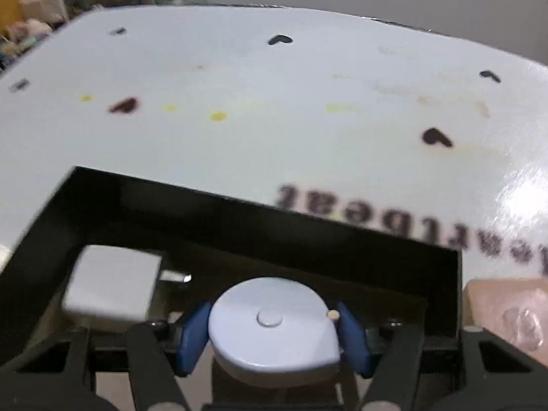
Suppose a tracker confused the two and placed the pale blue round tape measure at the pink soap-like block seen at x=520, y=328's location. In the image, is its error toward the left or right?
right
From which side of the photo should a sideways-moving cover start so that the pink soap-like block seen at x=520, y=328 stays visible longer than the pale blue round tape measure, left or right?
left
